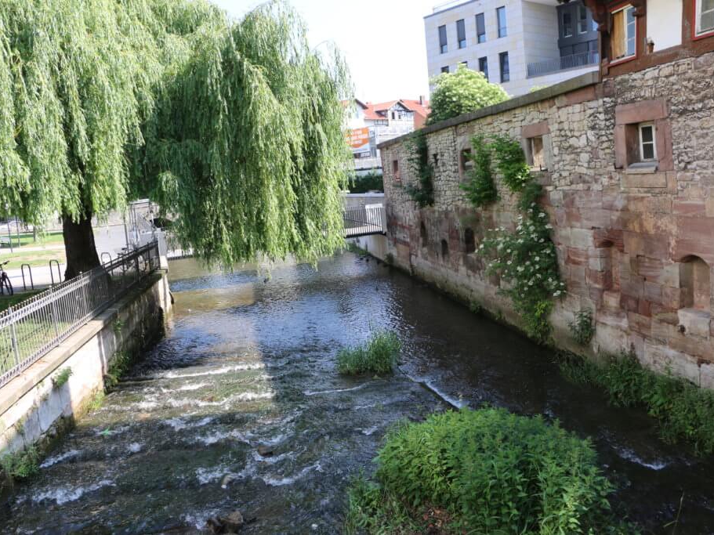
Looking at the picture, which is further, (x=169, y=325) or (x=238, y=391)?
(x=169, y=325)

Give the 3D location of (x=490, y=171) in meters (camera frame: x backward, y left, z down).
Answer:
(-14.46, -3.14, -2.25)

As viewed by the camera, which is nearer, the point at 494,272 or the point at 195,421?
the point at 195,421

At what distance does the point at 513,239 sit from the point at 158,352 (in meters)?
8.38

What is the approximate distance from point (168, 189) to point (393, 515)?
7786mm

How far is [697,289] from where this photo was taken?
882cm

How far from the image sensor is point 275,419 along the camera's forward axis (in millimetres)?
9752

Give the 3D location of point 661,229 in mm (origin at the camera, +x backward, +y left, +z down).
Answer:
(-9106, -4540, -561)

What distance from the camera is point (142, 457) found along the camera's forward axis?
28.3 feet

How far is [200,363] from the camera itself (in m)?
13.3

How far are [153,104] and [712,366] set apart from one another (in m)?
10.6

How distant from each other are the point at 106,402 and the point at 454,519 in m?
7.33

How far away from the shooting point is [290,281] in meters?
22.3

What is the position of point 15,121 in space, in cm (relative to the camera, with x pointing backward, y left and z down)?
(-975, 533, -229)

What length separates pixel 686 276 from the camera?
8.86 m

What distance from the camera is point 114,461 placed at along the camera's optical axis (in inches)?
335

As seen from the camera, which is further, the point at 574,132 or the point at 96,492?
the point at 574,132

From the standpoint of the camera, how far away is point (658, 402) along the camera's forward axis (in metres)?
8.78

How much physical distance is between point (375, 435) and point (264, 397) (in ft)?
8.81

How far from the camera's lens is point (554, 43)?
36.0 metres

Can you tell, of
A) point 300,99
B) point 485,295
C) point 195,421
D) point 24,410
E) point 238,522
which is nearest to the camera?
point 238,522

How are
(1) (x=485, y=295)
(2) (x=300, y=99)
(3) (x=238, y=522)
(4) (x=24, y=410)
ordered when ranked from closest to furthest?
(3) (x=238, y=522) < (4) (x=24, y=410) < (2) (x=300, y=99) < (1) (x=485, y=295)

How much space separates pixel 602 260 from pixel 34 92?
9.78 meters
